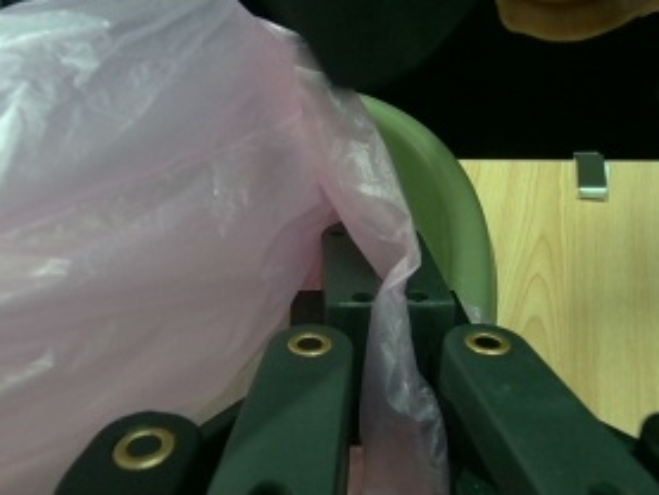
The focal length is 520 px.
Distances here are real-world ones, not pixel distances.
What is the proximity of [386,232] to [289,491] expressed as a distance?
0.189ft

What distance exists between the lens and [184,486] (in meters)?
0.06

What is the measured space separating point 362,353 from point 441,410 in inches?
0.61

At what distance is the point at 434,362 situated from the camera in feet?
0.28

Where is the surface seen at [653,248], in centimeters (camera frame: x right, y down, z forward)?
(22.6, 0.1, 36.0)

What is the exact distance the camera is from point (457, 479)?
0.07m

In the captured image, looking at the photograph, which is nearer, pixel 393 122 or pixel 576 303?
pixel 393 122

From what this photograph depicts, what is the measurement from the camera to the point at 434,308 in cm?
8.6

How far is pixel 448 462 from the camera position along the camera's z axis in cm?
7.6

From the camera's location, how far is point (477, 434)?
65mm

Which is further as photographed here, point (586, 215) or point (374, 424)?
point (586, 215)

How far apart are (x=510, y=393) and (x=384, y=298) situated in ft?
0.09

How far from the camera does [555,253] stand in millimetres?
377

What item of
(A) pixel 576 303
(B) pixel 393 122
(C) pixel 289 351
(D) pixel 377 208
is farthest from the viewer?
(A) pixel 576 303

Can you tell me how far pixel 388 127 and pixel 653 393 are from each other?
9.08 inches

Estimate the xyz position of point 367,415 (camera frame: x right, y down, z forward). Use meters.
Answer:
(0.006, 0.028, 0.084)

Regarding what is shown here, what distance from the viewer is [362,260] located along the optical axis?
0.10m

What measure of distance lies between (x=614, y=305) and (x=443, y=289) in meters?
0.29

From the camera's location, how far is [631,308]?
32.8 centimetres

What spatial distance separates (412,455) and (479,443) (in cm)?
1.6

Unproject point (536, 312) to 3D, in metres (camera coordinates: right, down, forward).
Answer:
(0.137, 0.043, 0.342)

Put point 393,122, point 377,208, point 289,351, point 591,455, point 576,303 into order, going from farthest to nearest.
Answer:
point 576,303 → point 393,122 → point 377,208 → point 289,351 → point 591,455

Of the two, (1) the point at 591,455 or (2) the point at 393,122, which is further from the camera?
(2) the point at 393,122
